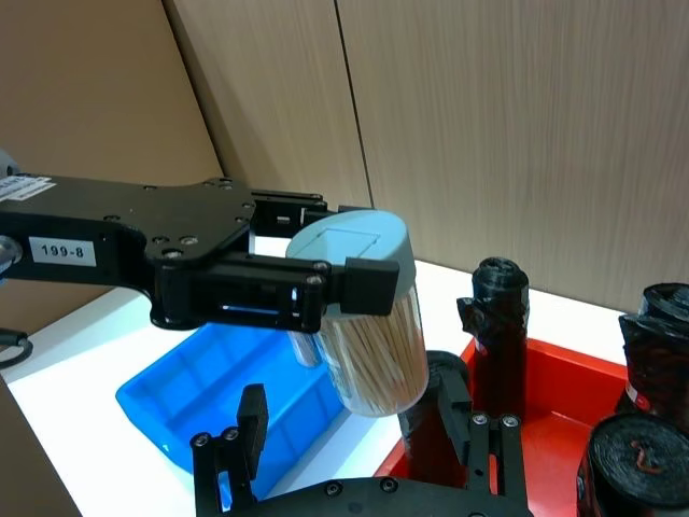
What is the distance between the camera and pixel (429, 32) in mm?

468 mm.

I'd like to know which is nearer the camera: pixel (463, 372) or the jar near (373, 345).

The jar near (373, 345).

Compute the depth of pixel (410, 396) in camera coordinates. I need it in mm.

185 mm.

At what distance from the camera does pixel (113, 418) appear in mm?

495 mm.

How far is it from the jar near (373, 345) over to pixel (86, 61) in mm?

743 mm.

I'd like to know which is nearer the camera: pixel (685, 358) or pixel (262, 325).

Pixel (262, 325).

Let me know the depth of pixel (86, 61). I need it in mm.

669 mm.

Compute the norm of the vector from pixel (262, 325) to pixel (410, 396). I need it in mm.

85 mm.

